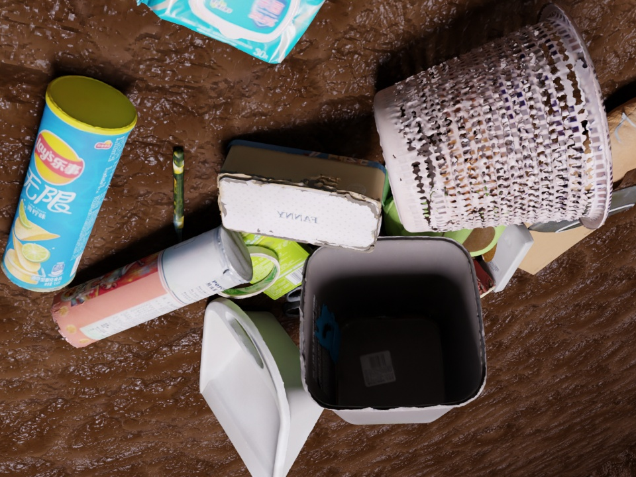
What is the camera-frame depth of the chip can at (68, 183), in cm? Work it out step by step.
Edge pixels: (98, 80), (42, 291)
Actual span parallel to the image plane: about 20.1 cm
Span in pixels = sqrt((98 - 42)^2 + (291 - 80)^2) = 218 px
Focal length: about 610 px
Depth = focal length * actual span / span in pixels = 610 * 20.1 / 218 = 56.2 cm
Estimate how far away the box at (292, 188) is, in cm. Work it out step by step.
Edge pixels: (216, 177), (382, 204)
Actual span parallel to the image plane: about 17.4 cm
Span in pixels = sqrt((382 - 216)^2 + (204 - 177)^2) = 168 px
Depth = focal length * actual span / span in pixels = 610 * 17.4 / 168 = 63.2 cm
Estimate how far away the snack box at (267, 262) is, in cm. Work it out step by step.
Edge pixels: (220, 295), (308, 253)
Actual span parallel to the image plane: about 12.2 cm
Span in pixels = sqrt((308 - 220)^2 + (295 - 253)^2) = 98 px
Depth = focal length * actual span / span in pixels = 610 * 12.2 / 98 = 75.9 cm
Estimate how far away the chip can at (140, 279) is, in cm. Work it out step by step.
Edge pixels: (57, 323), (247, 248)
Actual span parallel to the image plane: about 22.8 cm
Span in pixels = sqrt((247 - 57)^2 + (323 - 248)^2) = 204 px
Depth = focal length * actual span / span in pixels = 610 * 22.8 / 204 = 68.2 cm
